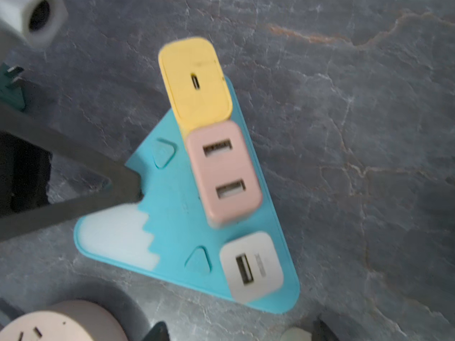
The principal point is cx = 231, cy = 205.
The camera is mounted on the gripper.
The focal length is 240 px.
Input: The camera defines the axes x right, y down, z forward. What's the position of the teal triangular plastic socket relative to it in centimetres?
Output: (-3.5, -0.1, 13.9)
